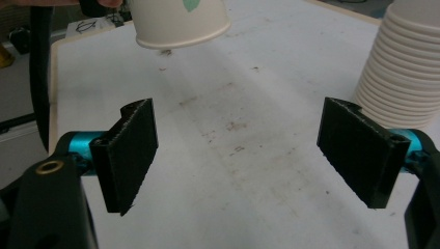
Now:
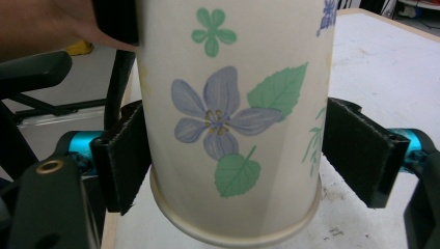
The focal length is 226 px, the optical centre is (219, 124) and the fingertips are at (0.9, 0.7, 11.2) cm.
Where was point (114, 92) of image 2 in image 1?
[39, 89]
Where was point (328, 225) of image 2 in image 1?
[233, 146]
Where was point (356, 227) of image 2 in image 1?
[253, 143]
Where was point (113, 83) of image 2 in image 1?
[34, 69]
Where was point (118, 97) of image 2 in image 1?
[45, 95]
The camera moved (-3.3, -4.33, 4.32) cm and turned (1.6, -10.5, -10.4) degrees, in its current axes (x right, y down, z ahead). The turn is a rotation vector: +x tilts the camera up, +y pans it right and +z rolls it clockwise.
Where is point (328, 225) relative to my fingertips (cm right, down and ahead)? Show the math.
In image 1: (233, 146)
Lens distortion: small
With the camera's turn undone = (233, 146) rotated by (-1.6, 10.5, 10.4) degrees = (270, 159)
Shift in y = 159 − 225 = -66 px
Pixels from centre = 159 − 124 = 35 px
Depth = (focal length × move down − pixels from centre × move ahead) / shift = (226 × (-4.33) − 35 × 4.32) / (-66) = (-978.58 − 151.2) / (-66) = -1129.78 / (-66) = 17.1 cm
Right of the camera = (x − centre x) × depth / focal length = (328 − 219) × 17.1 / 226 = 8.2 cm
Down from the camera = (y − centre y) × depth / focal length = (225 − 124) × 17.1 / 226 = 7.6 cm
Offset = (right, down, depth) − fingertips = (8.2, 7.6, 17.1) − (0.9, 0.7, 11.2) = (7.3, 6.9, 5.9) cm
Between the fingers? no
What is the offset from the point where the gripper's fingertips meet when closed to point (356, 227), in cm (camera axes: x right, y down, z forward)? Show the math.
In image 1: (253, 143)
Lens distortion: small
With the camera's turn undone = (253, 143) rotated by (-1.6, 10.5, 10.4) degrees = (292, 160)
Shift in y = 160 − 227 = -67 px
Pixels from centre = 160 − 124 = 36 px
Depth = (focal length × move down − pixels from centre × move ahead) / shift = (226 × (-4.33) − 36 × 4.32) / (-67) = (-978.58 − 155.52) / (-67) = -1134.1 / (-67) = 16.9 cm
Right of the camera ≈ 10.3 cm
Down from the camera ≈ 7.9 cm
Offset = (right, down, depth) − fingertips = (10.3, 7.9, 16.9) − (0.9, 0.7, 11.2) = (9.4, 7.2, 5.7) cm
Between the fingers? no
